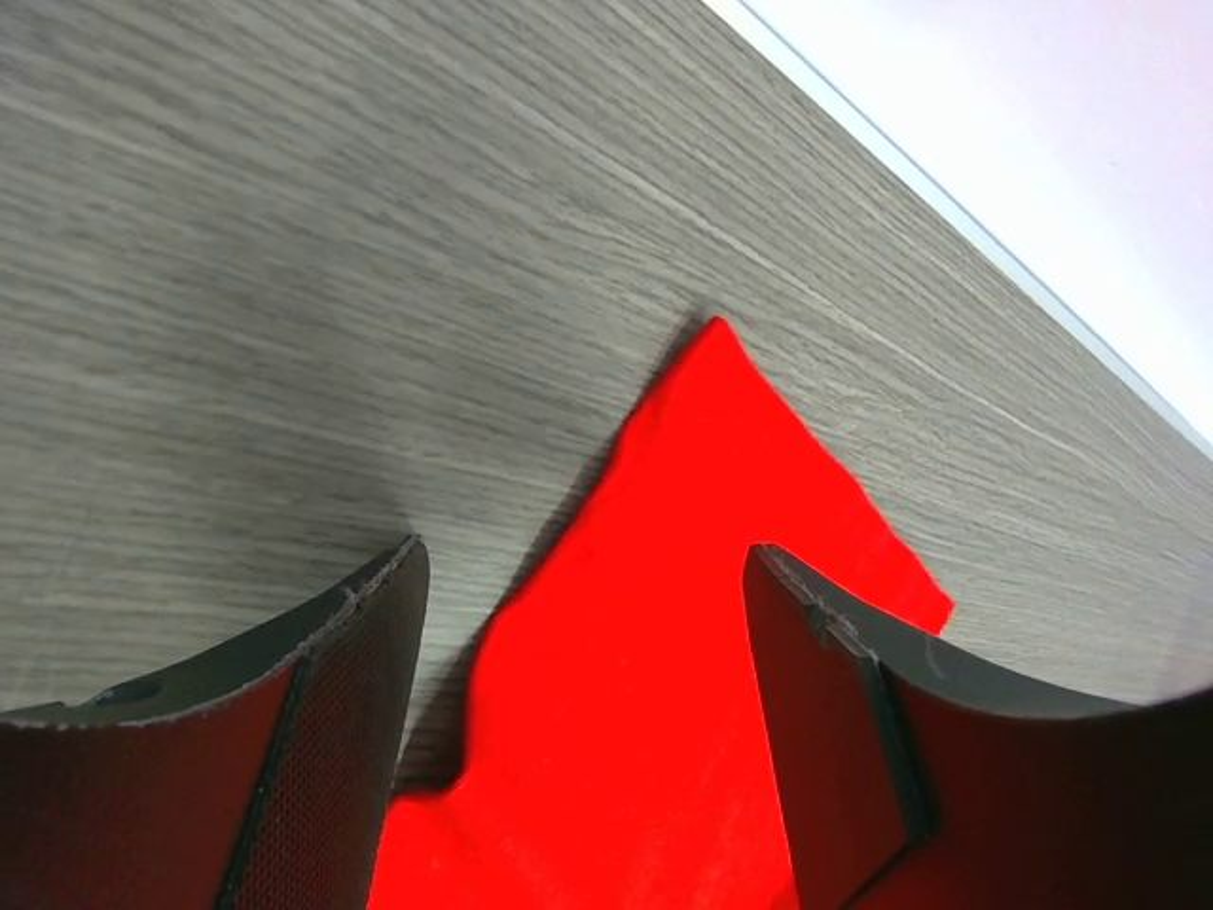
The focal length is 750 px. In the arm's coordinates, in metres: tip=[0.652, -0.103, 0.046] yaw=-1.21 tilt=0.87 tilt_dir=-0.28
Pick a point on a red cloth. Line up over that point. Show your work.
Red cloth: pixel (616, 785)
Where the gripper would land: (537, 524)
Offset right in the image ≈ 0.021 m
Offset up in the image ≈ -0.076 m
Image right, in the arm's axes = (cos(yaw), sin(yaw)) = (cos(-1.21), sin(-1.21)) = (0.353, -0.936)
Image up, in the arm's axes = (-sin(yaw), cos(yaw)) = (0.936, 0.353)
Move = offset right × image right + offset up × image up = 0.021 × (0.353, -0.936) + (-0.076) × (0.936, 0.353) = (-0.064, -0.046) m
New position = tip + move = (0.652, -0.103) + (-0.064, -0.046) = (0.588, -0.149) m
Length of the move = √((-0.064)² + (-0.046)²) = 0.079 m
Lined up before moving (within 0.02 m)? 0.079 ≥ 0.02, so no
